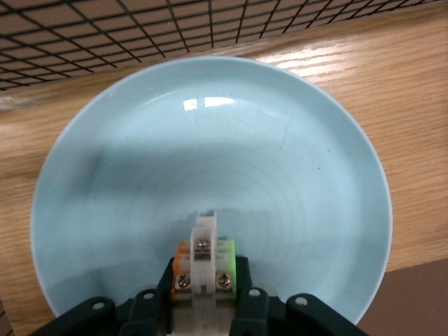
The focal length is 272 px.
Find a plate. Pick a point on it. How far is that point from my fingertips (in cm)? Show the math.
Where the fingertips would meet: at (209, 273), depth ~ 16.4 cm
Plate: at (210, 161), depth ~ 14.9 cm
Ahead = object depth - fingertip depth = 14.9 - 16.4 = -1.5 cm
Right of the fingertips ~ 0.2 cm
Down from the fingertips ~ -6.8 cm
Distance = sqrt(ahead**2 + right**2 + down**2) = sqrt((-1.5)**2 + 0.2**2 + (-6.8)**2) = 7.0 cm
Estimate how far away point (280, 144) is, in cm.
14.9
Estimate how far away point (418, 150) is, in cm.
15.9
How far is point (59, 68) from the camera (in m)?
0.124
